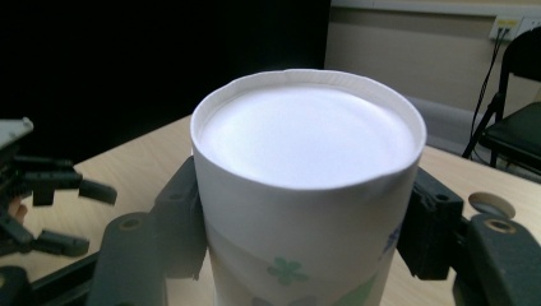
Give me the depth of pixel (350, 58). Answer in a sentence. In this image, the depth of pixel (350, 58) is roughly 1.75 meters.
please estimate depth for pixel (63, 195)
Answer in a sentence. From the look of it, pixel (63, 195) is 0.44 meters from the camera.
Is pixel (434, 268) located more distant from the camera compared to pixel (391, 65)? nope
Quick one: pixel (323, 124) nearer the lens than pixel (379, 75)? yep
Guess how far pixel (266, 272) is from the lens. Answer in a sentence. The range from the camera to pixel (266, 272) is 0.06 meters.
